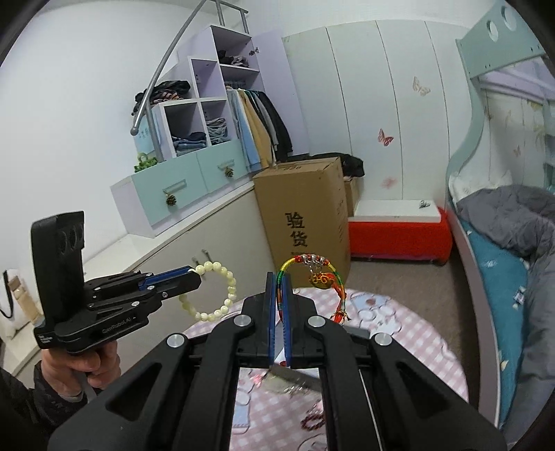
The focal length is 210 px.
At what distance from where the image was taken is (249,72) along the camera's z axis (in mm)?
1363

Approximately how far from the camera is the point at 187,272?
0.619 ft

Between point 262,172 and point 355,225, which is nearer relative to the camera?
point 262,172

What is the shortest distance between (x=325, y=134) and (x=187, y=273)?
162.8 centimetres

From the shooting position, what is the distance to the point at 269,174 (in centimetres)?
113.9

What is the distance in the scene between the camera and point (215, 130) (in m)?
1.16

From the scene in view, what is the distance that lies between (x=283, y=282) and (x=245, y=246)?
1106mm

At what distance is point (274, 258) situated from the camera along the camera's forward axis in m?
1.41

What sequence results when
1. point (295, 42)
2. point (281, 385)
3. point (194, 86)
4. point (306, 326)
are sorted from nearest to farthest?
1. point (306, 326)
2. point (281, 385)
3. point (194, 86)
4. point (295, 42)

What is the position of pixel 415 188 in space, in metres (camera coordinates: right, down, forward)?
(1.074, -0.291, 1.388)

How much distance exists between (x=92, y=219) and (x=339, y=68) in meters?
1.89

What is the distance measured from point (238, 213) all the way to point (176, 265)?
455 millimetres

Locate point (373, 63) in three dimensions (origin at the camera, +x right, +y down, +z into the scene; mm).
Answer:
(691, -1164, 1089)

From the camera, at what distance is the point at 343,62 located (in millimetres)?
1184

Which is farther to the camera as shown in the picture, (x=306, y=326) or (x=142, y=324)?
(x=142, y=324)

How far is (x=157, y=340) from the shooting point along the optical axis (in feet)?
2.31

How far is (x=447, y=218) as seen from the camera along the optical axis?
3.962 feet
